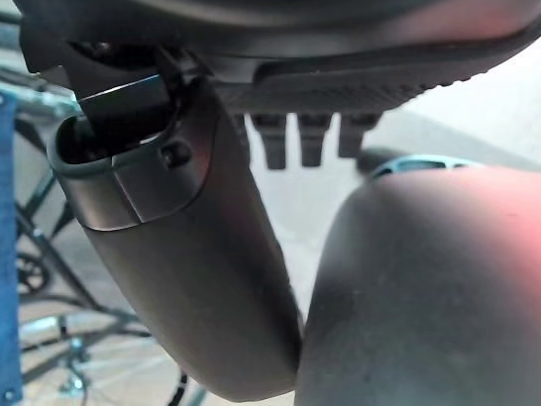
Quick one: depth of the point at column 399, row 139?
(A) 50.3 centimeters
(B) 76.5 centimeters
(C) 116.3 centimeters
A
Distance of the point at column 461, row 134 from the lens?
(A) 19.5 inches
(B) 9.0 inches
A
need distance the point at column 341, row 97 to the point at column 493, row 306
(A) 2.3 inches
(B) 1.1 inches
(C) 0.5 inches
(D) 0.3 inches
A
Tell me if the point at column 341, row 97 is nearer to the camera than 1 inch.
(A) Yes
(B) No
B
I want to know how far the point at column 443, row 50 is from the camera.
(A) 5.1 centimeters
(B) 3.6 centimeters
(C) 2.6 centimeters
A
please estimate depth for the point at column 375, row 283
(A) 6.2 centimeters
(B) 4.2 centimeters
A
